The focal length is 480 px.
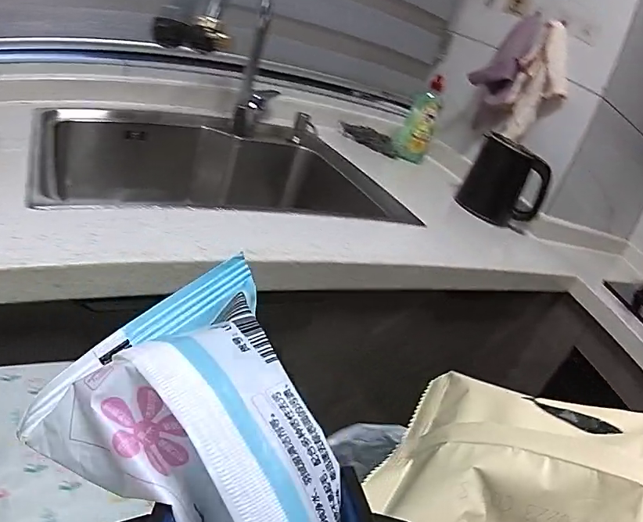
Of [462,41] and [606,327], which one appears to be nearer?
[606,327]

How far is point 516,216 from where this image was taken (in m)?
0.931

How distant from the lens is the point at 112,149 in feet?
2.674

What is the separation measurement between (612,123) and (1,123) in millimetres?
1188

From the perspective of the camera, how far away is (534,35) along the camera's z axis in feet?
3.044

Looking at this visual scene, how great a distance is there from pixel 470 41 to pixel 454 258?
75.1 centimetres

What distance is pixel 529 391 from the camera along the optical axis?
99.3 centimetres

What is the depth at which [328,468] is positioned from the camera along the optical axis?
10.5 cm

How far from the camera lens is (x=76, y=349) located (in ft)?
1.437

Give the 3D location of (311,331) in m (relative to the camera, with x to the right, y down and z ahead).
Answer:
(-0.012, 0.091, 0.618)

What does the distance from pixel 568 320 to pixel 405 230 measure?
0.477m

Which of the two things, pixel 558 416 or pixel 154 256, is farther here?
pixel 154 256

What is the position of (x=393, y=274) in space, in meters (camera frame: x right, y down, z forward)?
(0.092, 0.016, 0.610)

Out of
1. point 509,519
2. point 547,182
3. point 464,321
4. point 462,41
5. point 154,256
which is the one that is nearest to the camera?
point 509,519

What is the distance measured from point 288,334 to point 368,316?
122 millimetres

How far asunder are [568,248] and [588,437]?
3.378 ft

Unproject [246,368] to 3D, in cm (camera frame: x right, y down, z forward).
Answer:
(-1.7, 2.5, 10.9)

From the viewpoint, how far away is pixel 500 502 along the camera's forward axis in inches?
5.49

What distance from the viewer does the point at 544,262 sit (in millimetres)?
863

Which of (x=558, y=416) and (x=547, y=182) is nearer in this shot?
(x=558, y=416)

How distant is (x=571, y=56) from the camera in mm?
893

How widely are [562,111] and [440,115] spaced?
366 mm

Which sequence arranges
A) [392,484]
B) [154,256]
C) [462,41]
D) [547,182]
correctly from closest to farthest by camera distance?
1. [392,484]
2. [154,256]
3. [547,182]
4. [462,41]
